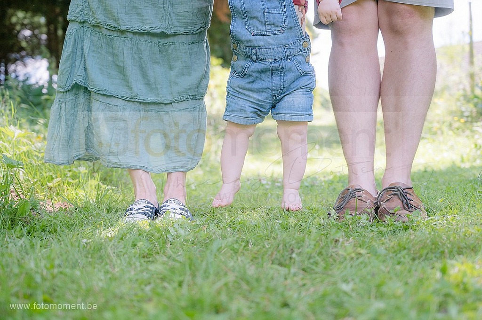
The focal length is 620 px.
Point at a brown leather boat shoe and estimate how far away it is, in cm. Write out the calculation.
Position in the image: (398, 202)
Edges: (376, 201), (423, 205)
Size in pixels = sqrt((423 - 376)**2 + (205 - 201)**2) = 47 px
Actual size ~ 12.1 cm
Depth = focal length * actual size / size in pixels = 620 * 12.1 / 47 = 159.6 cm
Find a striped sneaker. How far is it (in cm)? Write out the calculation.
Position in the image: (141, 211)
Edges: (124, 214), (158, 208)
Size in pixels = sqrt((158 - 124)**2 + (214 - 208)**2) = 35 px
Actual size ~ 9.3 cm
Depth = focal length * actual size / size in pixels = 620 * 9.3 / 35 = 164.7 cm
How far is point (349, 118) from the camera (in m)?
1.688
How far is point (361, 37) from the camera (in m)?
1.678
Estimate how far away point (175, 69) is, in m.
1.787
